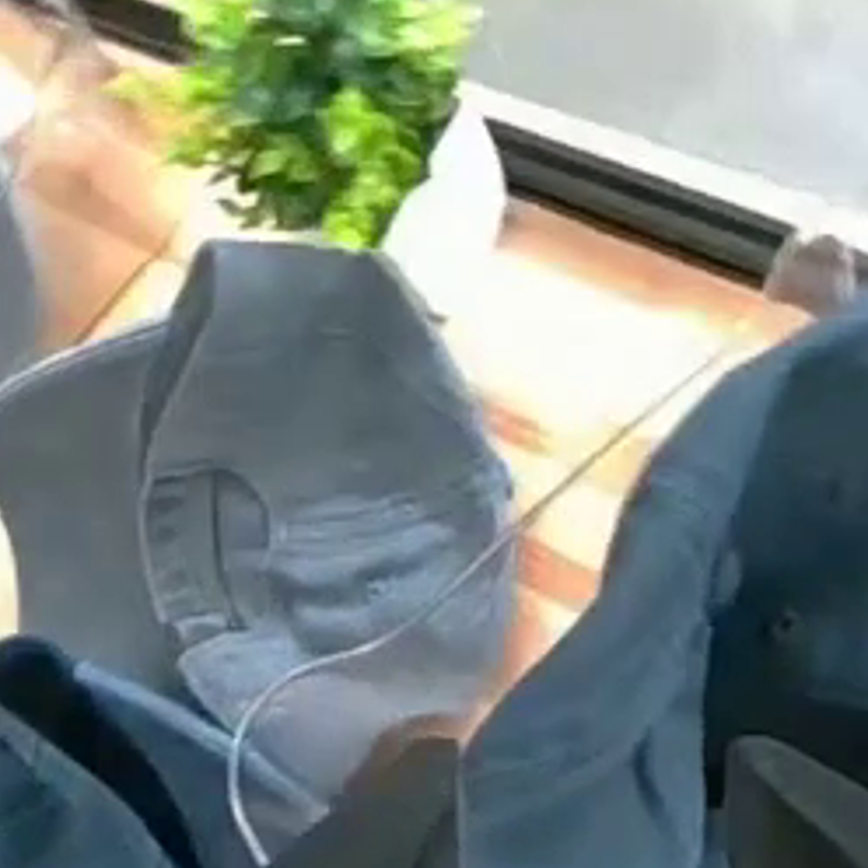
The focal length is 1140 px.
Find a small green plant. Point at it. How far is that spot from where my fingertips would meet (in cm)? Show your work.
Where the fingertips would meet: at (617, 783), depth ≈ 10.9 cm
Small green plant: at (316, 89), depth ≈ 35.8 cm
Forward = object depth - fingertip depth = 35.8 - 10.9 = 24.9 cm
Right of the fingertips ≈ -7.1 cm
Down from the fingertips ≈ -17.7 cm
Distance = √(forward² + right² + down²) = √(24.9² + (-7.1)² + (-17.7)²) = 31.4 cm
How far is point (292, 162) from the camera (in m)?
0.369
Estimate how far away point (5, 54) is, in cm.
63.3
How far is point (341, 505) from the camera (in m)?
0.447
